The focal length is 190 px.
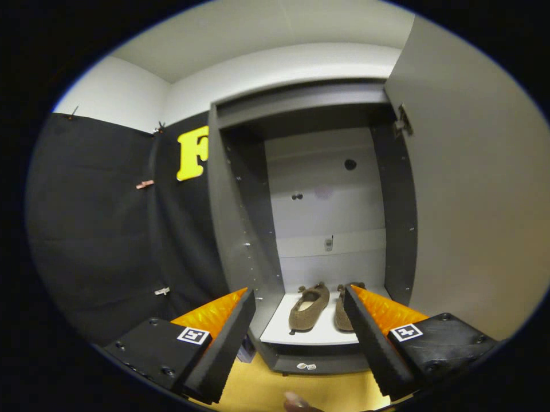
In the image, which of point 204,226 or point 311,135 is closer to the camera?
point 311,135

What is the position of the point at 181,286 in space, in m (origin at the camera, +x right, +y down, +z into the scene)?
(-0.505, 0.465, 0.807)

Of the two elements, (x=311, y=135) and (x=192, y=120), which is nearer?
(x=311, y=135)

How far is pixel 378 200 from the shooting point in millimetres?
483

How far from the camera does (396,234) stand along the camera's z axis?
37.9 centimetres

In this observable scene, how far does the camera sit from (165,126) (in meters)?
0.889

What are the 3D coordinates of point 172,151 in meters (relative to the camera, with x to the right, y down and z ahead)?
(-0.550, -0.328, 0.853)

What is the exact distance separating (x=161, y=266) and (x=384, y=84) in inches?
45.46

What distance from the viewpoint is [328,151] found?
1.706 feet

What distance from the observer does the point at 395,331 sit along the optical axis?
0.186 feet

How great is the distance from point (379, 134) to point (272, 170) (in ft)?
1.100

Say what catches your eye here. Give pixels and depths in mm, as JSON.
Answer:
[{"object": "light bottom shelf", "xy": [299, 337], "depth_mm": 318}, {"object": "back panel", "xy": [329, 206], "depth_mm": 528}]

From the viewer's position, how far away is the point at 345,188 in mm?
512

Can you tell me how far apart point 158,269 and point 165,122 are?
97.5cm

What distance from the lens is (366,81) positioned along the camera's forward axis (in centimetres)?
24.3

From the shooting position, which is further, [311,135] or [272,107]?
[311,135]

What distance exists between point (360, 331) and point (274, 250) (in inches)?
18.41

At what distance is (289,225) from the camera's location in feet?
1.854
